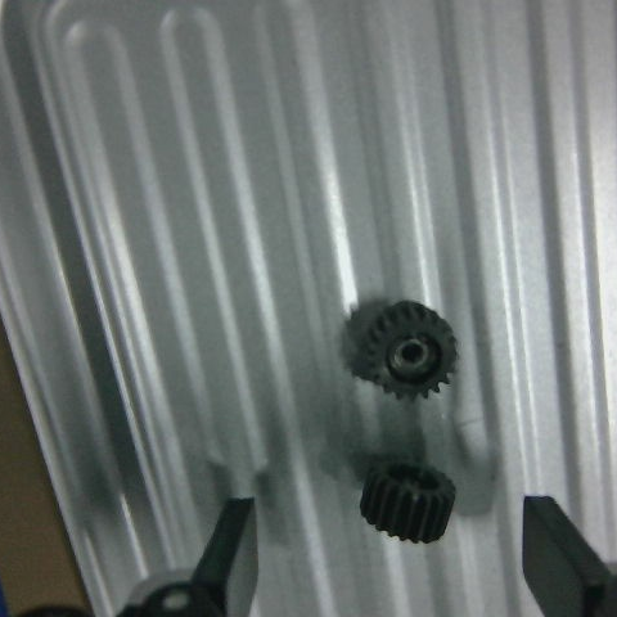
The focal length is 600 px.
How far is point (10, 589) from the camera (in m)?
0.16
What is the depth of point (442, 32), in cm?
13.5
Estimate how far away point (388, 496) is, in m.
0.14
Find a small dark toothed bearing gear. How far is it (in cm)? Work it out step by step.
Pixel: (408, 498)
Edge pixels: (364, 490), (450, 511)
Apparent size = √((450 − 364)² + (511 − 490)²) = 89 px
Physical size ≈ 2.1 cm
Distance = focal length × physical size ÷ apparent size = 600 × 2.1 ÷ 89 = 14.2 cm
